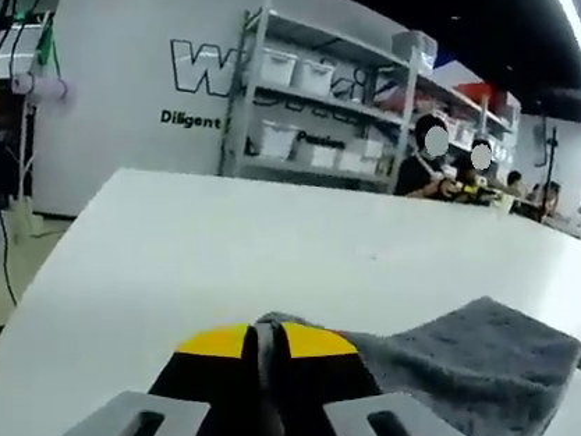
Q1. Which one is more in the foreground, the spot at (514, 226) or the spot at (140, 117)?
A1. The spot at (514, 226) sits closer.

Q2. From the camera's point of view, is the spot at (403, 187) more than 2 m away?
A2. Nope

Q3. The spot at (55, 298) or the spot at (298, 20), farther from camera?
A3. The spot at (298, 20) is further.

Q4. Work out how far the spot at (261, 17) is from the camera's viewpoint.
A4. I'd estimate 1.71 m.

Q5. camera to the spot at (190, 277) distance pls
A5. 0.32 m from the camera.

